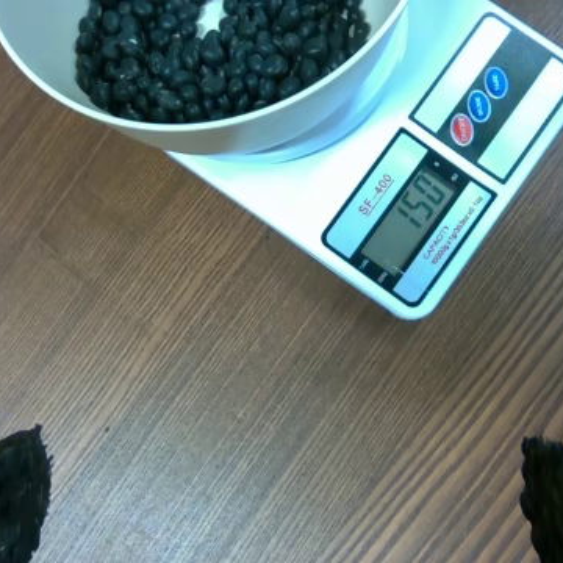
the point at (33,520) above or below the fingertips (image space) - Below.
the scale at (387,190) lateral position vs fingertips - Right 43 millimetres.
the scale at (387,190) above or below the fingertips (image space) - Above.
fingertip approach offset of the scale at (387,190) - 164 millimetres.
